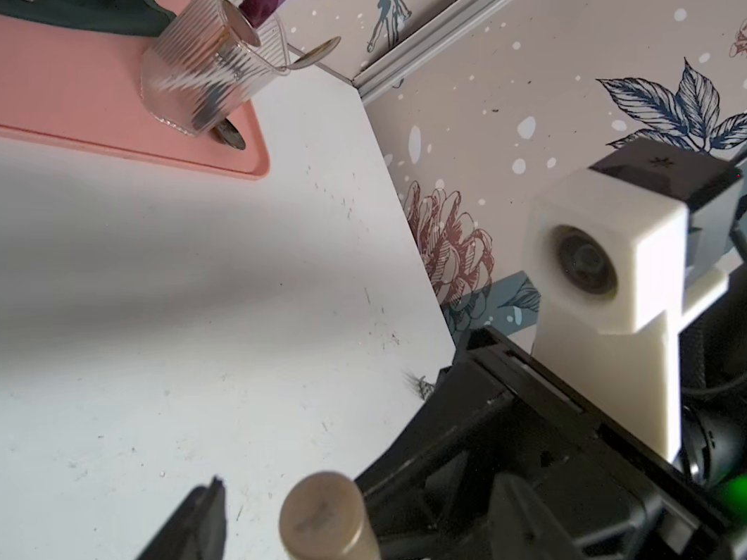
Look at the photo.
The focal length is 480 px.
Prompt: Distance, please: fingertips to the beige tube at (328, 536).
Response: Close to 1.2 centimetres.

